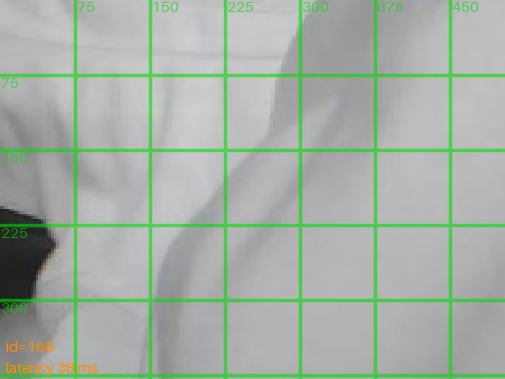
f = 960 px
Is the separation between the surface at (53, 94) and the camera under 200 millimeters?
no
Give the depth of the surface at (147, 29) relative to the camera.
around 283 millimeters
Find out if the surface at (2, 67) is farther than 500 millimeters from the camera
no
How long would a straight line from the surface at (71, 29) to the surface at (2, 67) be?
around 24 millimeters
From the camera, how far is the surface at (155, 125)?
around 272 millimeters
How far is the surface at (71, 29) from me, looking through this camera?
around 294 millimeters
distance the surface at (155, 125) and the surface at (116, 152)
around 14 millimeters
